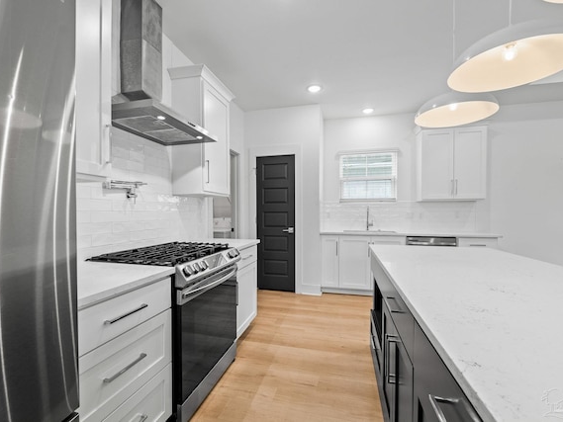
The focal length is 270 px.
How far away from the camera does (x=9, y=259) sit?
0.66m

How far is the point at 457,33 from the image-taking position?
2.43 metres

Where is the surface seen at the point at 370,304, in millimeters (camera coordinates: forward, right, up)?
(3650, 1204, -1275)

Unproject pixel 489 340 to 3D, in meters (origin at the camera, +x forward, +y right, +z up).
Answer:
(0.63, 0.49, -0.30)

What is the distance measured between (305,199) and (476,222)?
2.66 m

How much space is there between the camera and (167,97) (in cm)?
251

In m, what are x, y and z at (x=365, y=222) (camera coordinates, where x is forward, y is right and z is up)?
(4.56, 1.42, -0.20)

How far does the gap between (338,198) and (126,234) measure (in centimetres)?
348

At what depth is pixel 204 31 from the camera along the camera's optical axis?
7.92ft

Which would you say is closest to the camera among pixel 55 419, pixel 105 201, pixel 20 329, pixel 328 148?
pixel 20 329

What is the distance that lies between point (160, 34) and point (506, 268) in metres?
2.80

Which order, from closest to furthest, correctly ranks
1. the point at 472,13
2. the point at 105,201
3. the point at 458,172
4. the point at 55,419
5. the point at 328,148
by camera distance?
the point at 55,419, the point at 105,201, the point at 472,13, the point at 458,172, the point at 328,148

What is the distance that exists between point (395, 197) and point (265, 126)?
2421mm

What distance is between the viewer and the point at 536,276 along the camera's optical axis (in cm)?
125

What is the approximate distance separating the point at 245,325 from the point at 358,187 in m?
3.03

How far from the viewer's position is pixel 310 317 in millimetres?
3221

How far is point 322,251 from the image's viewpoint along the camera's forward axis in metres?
4.21

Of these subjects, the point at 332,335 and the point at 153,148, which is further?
the point at 332,335

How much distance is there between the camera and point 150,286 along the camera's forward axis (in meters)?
1.33

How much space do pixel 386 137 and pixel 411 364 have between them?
13.7ft

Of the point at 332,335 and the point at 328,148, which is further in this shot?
the point at 328,148

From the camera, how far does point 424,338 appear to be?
80cm

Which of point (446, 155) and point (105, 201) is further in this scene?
point (446, 155)
